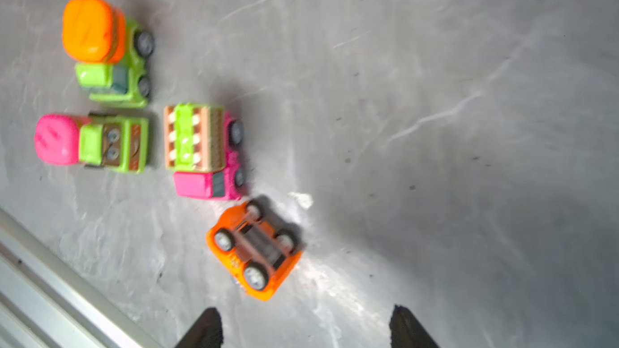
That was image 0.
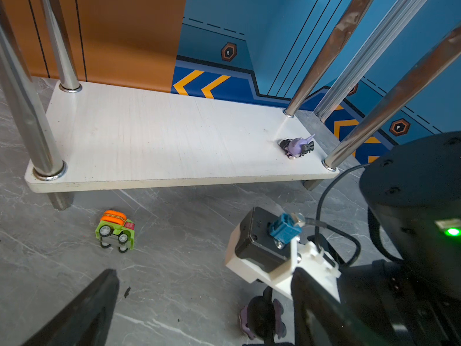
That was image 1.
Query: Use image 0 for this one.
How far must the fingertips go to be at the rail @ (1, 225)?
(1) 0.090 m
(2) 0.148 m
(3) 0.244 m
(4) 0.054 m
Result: 3
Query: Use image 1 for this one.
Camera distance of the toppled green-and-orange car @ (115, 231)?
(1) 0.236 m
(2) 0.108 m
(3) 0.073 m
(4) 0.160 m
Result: 1
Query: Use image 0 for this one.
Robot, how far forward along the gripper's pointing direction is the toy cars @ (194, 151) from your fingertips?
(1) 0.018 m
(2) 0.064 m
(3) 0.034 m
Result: 2
